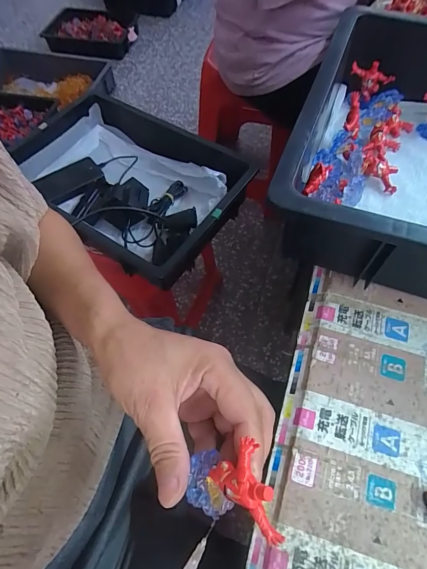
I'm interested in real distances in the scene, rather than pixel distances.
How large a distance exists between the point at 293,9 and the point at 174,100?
3.424 ft

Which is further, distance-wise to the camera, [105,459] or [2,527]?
[105,459]

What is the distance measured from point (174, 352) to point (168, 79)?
193.5 cm

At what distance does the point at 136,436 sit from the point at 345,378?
0.731 ft

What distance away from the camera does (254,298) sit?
1.12 m

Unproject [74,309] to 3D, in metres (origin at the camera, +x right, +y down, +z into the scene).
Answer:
(-0.108, 0.020, 0.275)

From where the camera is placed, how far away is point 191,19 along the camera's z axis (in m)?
1.94

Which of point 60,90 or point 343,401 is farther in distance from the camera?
point 60,90

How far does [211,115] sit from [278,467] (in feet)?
3.60

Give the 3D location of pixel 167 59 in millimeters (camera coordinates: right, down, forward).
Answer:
(-256, -1249, 1994)

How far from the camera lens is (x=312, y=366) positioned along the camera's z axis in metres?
0.30

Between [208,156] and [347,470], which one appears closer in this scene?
[347,470]

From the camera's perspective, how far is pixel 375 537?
236 mm

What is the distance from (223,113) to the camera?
42.98 inches

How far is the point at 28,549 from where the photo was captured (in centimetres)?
25.8

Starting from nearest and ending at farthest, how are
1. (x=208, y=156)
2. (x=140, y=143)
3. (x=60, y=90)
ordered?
1. (x=208, y=156)
2. (x=140, y=143)
3. (x=60, y=90)

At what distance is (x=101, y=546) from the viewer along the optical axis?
31.9 centimetres

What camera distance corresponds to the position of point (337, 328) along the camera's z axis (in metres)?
0.31

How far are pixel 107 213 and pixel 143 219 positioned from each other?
0.07 metres

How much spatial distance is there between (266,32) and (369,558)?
90.1cm

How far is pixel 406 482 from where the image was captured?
0.25m

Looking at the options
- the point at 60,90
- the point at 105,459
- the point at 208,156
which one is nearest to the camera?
the point at 105,459

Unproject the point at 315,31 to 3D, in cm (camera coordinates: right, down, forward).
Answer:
(22.0, -54.3, 77.0)
